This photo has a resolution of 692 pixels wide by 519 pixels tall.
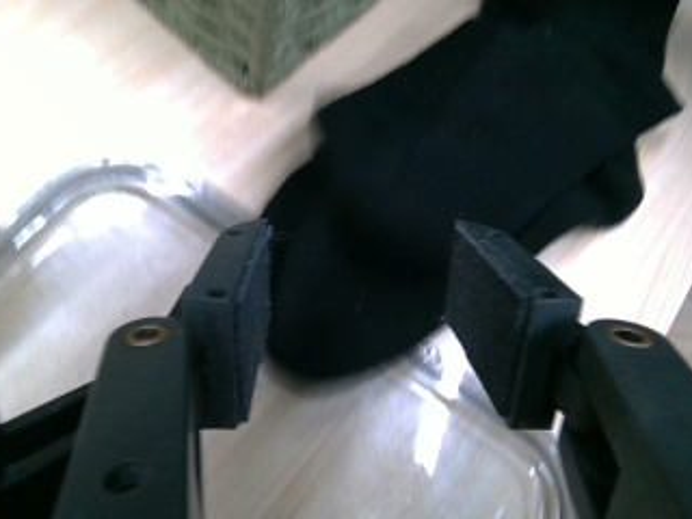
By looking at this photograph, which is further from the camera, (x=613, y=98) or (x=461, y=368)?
(x=613, y=98)

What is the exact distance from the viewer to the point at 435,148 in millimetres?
181

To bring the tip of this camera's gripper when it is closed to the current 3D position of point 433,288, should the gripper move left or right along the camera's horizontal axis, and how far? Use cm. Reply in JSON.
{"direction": "right", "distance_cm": 2.5}

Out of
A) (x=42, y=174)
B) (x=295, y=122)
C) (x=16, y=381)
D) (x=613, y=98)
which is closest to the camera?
(x=16, y=381)

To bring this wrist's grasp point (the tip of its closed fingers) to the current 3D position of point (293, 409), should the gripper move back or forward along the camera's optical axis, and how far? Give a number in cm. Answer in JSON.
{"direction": "forward", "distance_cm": 3.3}

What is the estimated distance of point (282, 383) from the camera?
0.486ft

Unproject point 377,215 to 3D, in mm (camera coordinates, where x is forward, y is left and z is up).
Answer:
(163, -11, 15)

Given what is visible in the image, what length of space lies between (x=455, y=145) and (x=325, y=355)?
0.10m

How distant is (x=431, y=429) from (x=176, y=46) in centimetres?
16.9

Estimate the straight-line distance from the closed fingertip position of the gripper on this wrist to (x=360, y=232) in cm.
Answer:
5.3

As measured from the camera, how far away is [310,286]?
0.15 metres

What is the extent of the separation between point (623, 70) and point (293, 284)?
0.610 feet

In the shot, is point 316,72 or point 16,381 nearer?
point 16,381

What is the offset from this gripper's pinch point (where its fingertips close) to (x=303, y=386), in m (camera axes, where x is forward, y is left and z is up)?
(0.036, 0.019, -0.034)

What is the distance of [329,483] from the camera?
0.465 feet

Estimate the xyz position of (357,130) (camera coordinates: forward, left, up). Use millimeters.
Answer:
(179, -4, 49)

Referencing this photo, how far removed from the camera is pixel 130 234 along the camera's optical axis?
0.501ft

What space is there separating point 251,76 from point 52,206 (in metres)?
0.08

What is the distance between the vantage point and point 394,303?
161mm

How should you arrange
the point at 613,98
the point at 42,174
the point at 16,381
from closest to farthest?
the point at 16,381 < the point at 42,174 < the point at 613,98

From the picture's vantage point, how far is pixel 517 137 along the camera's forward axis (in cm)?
19.0

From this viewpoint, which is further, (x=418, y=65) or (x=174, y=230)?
(x=418, y=65)

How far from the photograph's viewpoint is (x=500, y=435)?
0.517 ft

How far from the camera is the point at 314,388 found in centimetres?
15.0

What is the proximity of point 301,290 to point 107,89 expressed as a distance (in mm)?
104

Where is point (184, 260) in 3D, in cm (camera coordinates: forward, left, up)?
(15.4, 5.4, 0.0)

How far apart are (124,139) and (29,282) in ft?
0.19
